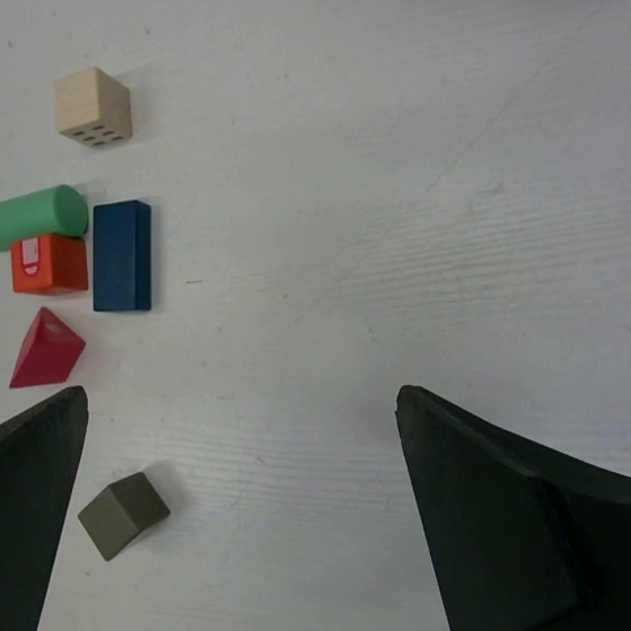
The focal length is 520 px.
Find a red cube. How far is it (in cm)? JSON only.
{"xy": [49, 264], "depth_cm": 27.5}
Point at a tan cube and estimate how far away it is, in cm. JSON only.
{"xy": [95, 107], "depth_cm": 26.7}
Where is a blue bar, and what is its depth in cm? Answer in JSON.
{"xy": [122, 255], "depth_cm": 27.5}
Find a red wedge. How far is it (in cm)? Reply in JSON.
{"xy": [46, 350], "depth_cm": 27.6}
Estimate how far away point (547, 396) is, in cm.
20.9
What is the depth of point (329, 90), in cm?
24.7
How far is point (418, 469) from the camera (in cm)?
13.1
